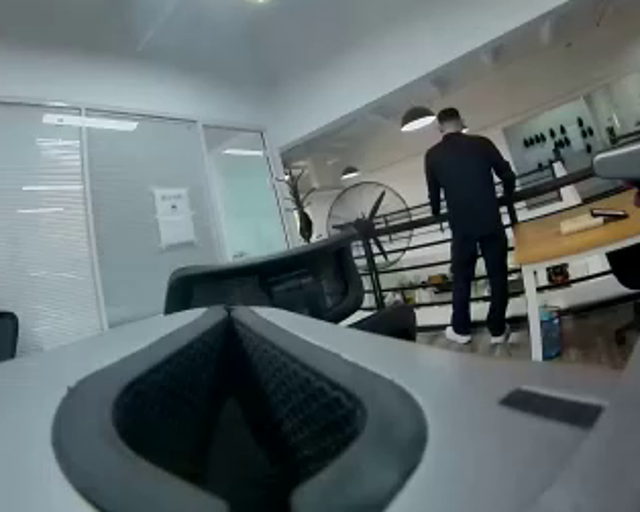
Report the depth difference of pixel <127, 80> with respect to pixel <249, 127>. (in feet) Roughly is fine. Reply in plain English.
Estimated -4 ft.
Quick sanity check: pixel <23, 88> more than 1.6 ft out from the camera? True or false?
true
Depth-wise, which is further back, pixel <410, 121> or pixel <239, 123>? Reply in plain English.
Pixel <410, 121> is further.
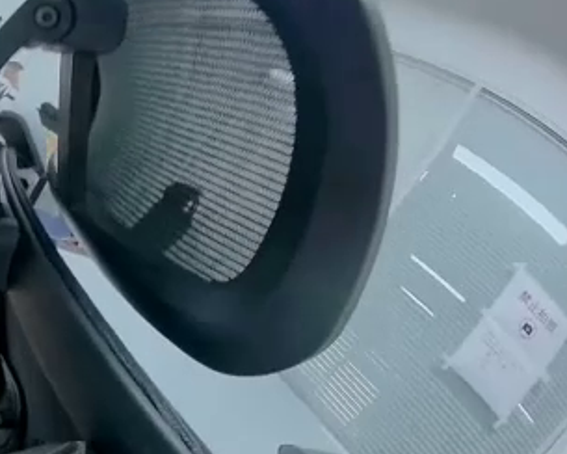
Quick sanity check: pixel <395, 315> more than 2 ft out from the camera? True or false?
true
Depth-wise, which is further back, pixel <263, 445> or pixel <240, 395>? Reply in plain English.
Pixel <240, 395> is further.
